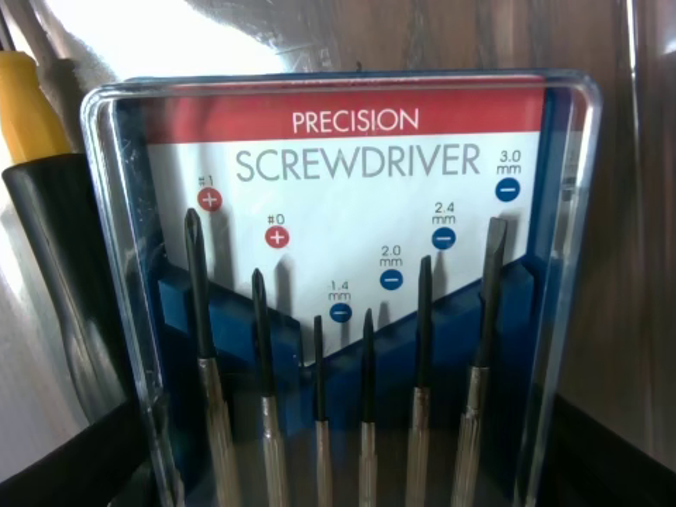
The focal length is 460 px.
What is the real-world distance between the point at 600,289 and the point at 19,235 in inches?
6.01

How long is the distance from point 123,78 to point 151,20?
15 mm

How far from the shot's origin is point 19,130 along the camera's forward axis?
0.099 metres

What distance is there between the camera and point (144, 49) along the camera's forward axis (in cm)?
10.7

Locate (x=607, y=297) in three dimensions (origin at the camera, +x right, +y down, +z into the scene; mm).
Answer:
(68, 11, 113)

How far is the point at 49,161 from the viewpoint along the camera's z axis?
100 millimetres

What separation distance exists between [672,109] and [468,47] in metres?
0.048

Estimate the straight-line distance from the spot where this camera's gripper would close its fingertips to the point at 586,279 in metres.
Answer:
0.069

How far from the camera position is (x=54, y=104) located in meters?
0.113

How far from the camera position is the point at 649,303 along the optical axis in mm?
113

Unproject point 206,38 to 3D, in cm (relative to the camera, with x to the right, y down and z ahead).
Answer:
(-3.1, -5.0, 10.6)

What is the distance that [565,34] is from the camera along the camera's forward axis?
9.9 cm

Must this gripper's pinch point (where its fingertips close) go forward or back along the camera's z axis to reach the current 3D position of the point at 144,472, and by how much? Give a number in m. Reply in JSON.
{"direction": "back", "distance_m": 0.023}

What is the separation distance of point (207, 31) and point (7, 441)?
138 millimetres

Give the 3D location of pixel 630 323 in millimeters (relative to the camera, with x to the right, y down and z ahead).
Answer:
(74, 18, 115)

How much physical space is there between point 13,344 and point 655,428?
0.182 meters

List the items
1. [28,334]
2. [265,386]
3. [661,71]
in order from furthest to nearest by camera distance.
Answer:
[28,334], [661,71], [265,386]

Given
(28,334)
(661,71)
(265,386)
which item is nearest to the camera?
(265,386)

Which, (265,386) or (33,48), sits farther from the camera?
(33,48)

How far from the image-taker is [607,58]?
10.0cm

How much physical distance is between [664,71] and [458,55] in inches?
1.78

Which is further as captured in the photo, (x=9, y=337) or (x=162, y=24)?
(x=9, y=337)

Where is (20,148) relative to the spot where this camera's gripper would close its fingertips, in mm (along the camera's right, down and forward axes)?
(-69, -57, 4)

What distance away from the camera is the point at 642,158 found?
0.104 meters

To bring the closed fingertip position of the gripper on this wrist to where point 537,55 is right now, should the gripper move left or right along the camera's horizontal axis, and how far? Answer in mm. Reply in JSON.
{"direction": "right", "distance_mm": 44}

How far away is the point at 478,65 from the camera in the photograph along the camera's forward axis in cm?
10.2

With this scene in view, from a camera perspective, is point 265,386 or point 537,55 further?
point 537,55
